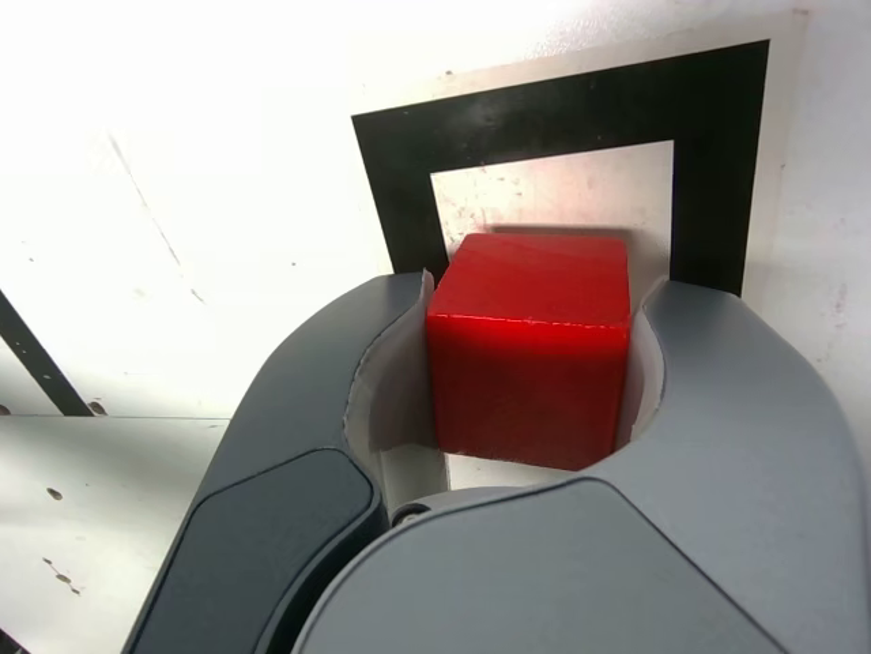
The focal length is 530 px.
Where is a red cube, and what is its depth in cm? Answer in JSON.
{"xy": [531, 339], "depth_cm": 10.6}
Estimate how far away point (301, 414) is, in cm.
8.2
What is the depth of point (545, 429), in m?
0.116
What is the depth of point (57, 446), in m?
0.273
